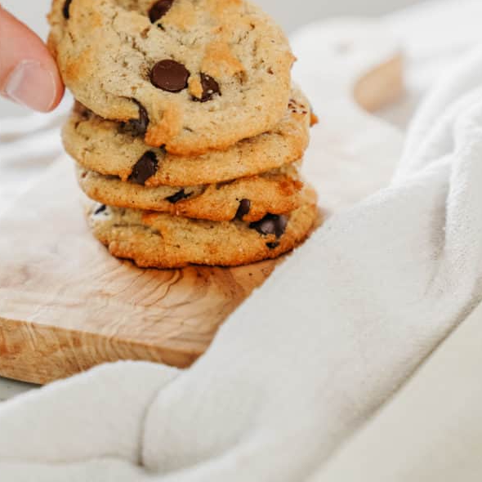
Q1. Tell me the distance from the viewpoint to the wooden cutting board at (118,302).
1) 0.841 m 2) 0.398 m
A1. 2

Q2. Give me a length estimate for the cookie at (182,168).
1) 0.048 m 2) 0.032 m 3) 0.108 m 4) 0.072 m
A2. 4

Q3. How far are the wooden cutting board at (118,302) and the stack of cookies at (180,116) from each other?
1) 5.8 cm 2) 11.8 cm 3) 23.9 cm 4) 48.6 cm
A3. 1

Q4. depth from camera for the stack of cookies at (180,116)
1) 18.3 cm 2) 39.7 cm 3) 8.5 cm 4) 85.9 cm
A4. 2

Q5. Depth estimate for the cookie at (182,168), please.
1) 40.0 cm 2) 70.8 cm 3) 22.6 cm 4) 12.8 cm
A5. 1

